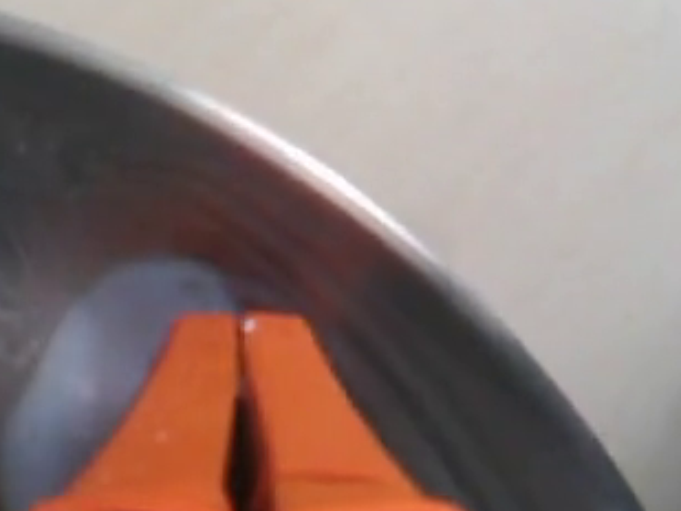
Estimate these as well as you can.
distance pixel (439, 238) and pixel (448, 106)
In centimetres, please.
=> 1.8 centimetres.
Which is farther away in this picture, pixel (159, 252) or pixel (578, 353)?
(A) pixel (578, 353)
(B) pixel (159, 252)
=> A
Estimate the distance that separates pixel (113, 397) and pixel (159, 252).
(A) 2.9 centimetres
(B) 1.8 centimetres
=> B
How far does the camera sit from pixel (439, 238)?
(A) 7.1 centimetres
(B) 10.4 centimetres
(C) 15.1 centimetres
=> C
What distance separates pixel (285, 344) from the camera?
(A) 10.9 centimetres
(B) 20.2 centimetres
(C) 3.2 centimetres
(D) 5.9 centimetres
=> A
